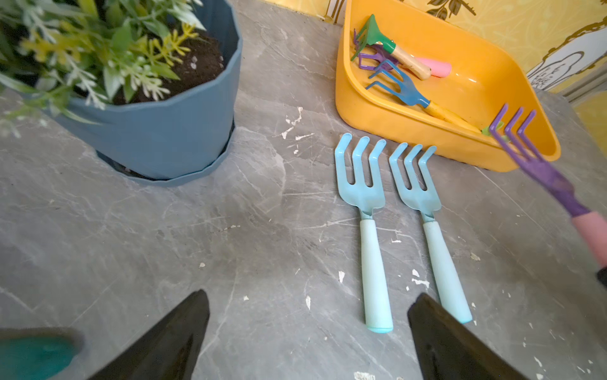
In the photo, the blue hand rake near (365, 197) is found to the right of the gripper.
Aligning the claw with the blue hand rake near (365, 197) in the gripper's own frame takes 3.0 in right and 1.8 in down.
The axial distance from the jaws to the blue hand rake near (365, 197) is 6.7 in.
